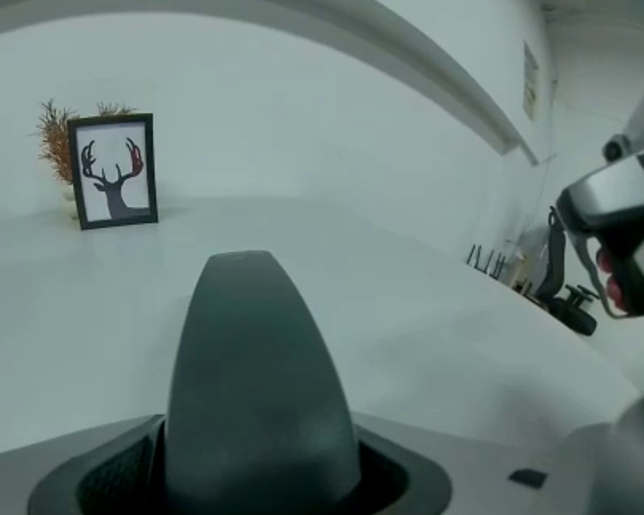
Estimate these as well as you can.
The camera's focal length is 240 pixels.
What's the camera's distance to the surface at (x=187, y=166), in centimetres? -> 60.9 cm
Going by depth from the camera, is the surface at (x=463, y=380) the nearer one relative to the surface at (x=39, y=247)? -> Yes
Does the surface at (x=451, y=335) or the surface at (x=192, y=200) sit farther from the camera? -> The surface at (x=192, y=200)
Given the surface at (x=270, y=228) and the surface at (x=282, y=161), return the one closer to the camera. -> The surface at (x=270, y=228)
